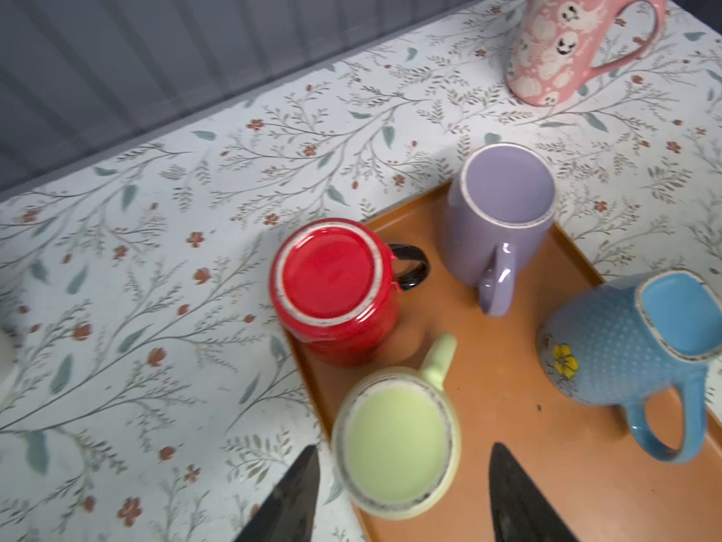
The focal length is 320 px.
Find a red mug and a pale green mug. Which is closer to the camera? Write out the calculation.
Red mug: pixel (335, 286), depth: about 20.4 cm
Pale green mug: pixel (395, 437), depth: about 15.5 cm
Depths: 15.5 < 20.4
Closer to the camera: pale green mug
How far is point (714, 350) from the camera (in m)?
0.170
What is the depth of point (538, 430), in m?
0.250
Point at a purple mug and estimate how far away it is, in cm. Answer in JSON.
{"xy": [501, 198], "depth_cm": 22.9}
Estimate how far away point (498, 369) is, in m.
0.267
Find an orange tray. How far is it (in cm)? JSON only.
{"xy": [642, 509], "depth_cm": 23.1}
